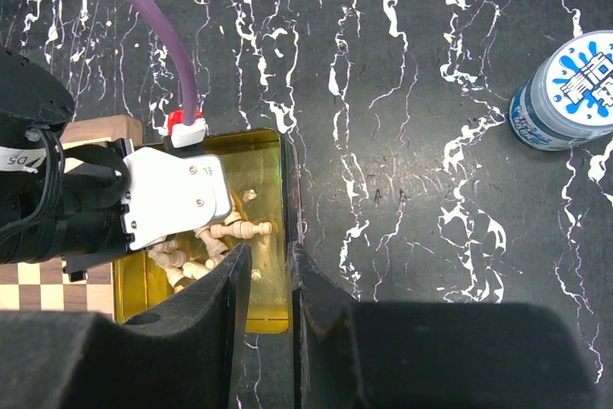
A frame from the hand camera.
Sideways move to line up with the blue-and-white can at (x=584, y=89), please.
19.9 centimetres right.
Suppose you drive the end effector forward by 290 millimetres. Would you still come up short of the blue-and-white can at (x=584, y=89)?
No.
